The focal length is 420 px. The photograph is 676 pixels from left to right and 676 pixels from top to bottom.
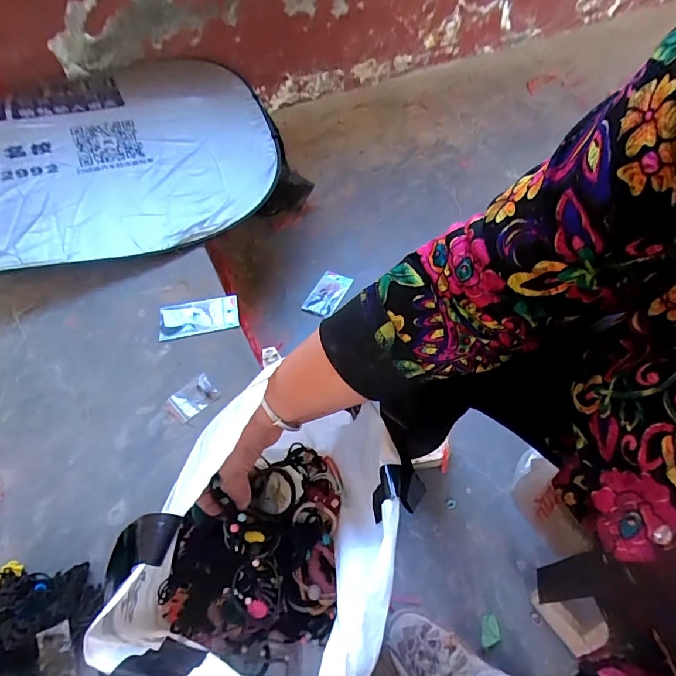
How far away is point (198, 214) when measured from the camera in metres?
0.920

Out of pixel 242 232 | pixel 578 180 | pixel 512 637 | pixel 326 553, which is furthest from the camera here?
pixel 242 232

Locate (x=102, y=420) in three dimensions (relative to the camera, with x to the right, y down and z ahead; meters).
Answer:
(-0.362, 0.127, 0.648)

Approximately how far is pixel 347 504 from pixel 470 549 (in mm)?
337

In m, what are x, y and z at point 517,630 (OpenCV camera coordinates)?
(0.264, 0.429, 0.621)

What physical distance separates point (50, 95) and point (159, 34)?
1.400ft

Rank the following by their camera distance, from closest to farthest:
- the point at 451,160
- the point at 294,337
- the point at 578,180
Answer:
the point at 578,180 → the point at 294,337 → the point at 451,160

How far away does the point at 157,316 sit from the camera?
2.522ft

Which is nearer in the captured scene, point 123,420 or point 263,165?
point 123,420

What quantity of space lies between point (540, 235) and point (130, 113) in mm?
1218

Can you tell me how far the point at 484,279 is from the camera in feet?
0.909

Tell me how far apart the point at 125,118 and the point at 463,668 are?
1339 mm

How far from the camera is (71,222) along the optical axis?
0.862m

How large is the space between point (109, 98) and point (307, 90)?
0.740 metres

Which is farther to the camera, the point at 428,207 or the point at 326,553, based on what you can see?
the point at 428,207

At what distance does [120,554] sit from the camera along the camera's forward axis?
0.294m

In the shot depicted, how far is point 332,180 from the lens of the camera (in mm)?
1295

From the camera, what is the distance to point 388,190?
4.213 ft

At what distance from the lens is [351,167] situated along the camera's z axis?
1340mm

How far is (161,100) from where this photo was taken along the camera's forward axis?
1152 millimetres

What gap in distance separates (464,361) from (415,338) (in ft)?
0.145

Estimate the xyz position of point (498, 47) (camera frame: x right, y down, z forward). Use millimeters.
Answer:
(629, -1139, 1656)

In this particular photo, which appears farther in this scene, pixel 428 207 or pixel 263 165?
pixel 428 207
